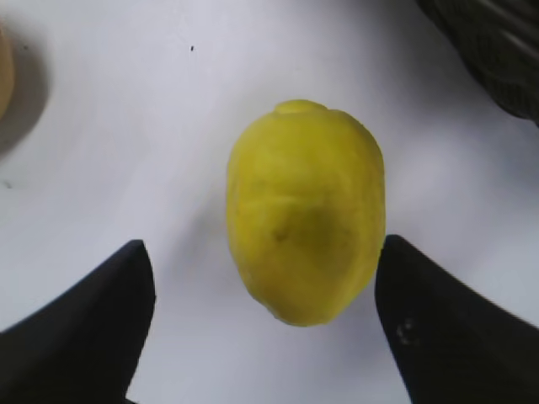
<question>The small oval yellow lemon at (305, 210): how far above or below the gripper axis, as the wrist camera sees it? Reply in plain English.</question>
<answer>Jog 0.5 inches up.</answer>
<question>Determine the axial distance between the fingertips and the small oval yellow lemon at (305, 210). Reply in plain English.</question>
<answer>Looks like 0.6 inches.</answer>
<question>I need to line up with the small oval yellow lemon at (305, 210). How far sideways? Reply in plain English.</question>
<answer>Estimate: 0.5 inches right.</answer>
